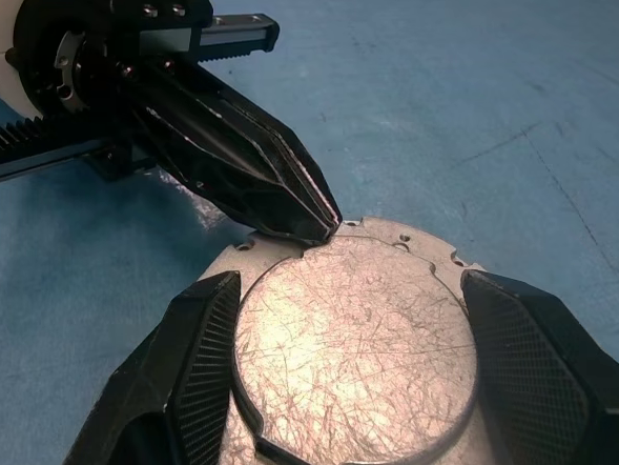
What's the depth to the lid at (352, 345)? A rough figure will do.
Approximately 9 centimeters.

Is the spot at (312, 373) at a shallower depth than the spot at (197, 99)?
yes

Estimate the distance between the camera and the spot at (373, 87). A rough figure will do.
The camera is 24 centimeters from the spot at (373, 87).

